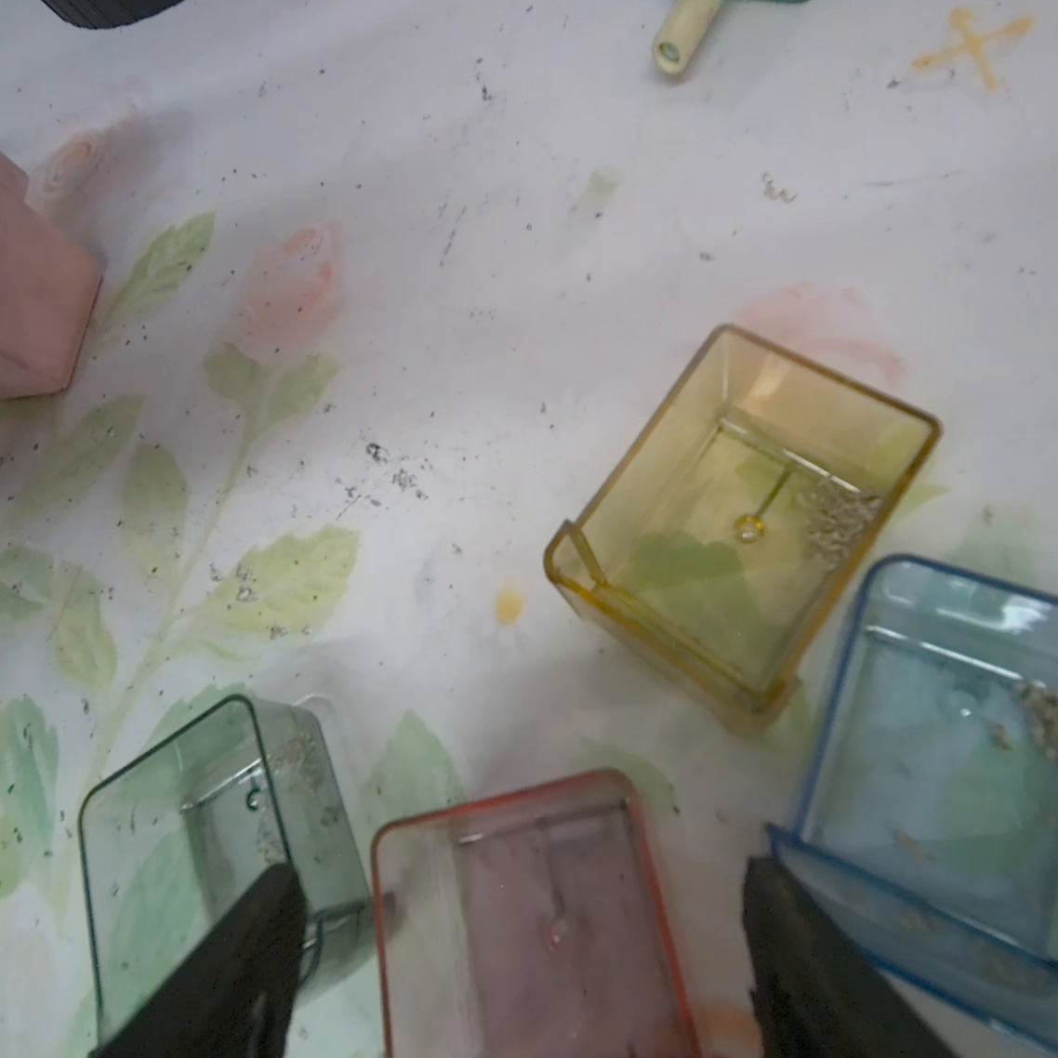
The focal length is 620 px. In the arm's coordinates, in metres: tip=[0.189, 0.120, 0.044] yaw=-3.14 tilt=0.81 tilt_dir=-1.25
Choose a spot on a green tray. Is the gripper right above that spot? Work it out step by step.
Green tray: pixel (213, 847)
Where the gripper would land: (581, 847)
Error right in the picture ~ -0.094 m
Error up in the picture ~ -0.005 m
Picture right, in the arm's axes = (cos(yaw), sin(yaw)) = (cos(-3.14), sin(-3.14)) = (-1.000, -0.002)
Picture up, in the arm's axes = (-sin(yaw), cos(yaw)) = (0.002, -1.000)
Move = error right * picture right + error up * picture up = -0.094 * (-1.000, -0.002) + (-0.005) * (0.002, -1.000) = (0.094, 0.005) m
New position = tip + move = (0.189, 0.120) + (0.094, 0.005) = (0.283, 0.125) m
Length of the move = sqrt(0.094**2 + 0.005**2) = 0.094 m
Lined up (within 0.02 m)? 0.094 >= 0.02, so no
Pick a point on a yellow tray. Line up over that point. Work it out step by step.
Yellow tray: pixel (746, 519)
Where the gripper would land: (581, 847)
Error right in the picture ~ 0.039 m
Error up in the picture ~ 0.064 m
Picture right, in the arm's axes = (cos(yaw), sin(yaw)) = (cos(-3.14), sin(-3.14)) = (-1.000, -0.002)
Picture up, in the arm's axes = (-sin(yaw), cos(yaw)) = (0.002, -1.000)
Move = error right * picture right + error up * picture up = 0.039 * (-1.000, -0.002) + 0.064 * (0.002, -1.000) = (-0.039, -0.064) m
New position = tip + move = (0.189, 0.120) + (-0.039, -0.064) = (0.150, 0.056) m
Length of the move = sqrt((-0.039)**2 + (-0.064)**2) = 0.075 m
Lined up to begin with (within 0.02 m)? 0.075 >= 0.02, so no
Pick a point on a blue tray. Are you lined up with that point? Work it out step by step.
Blue tray: pixel (1014, 779)
Where the gripper would land: (581, 847)
Error right in the picture ~ 0.080 m
Error up in the picture ~ 0.014 m
Picture right, in the arm's axes = (cos(yaw), sin(yaw)) = (cos(-3.14), sin(-3.14)) = (-1.000, -0.002)
Picture up, in the arm's axes = (-sin(yaw), cos(yaw)) = (0.002, -1.000)
Move = error right * picture right + error up * picture up = 0.080 * (-1.000, -0.002) + 0.014 * (0.002, -1.000) = (-0.080, -0.014) m
New position = tip + move = (0.189, 0.120) + (-0.080, -0.014) = (0.109, 0.106) m
Length of the move = sqrt((-0.080)**2 + (-0.014)**2) = 0.081 m
Lined up (within 0.02 m)? 0.081 >= 0.02, so no
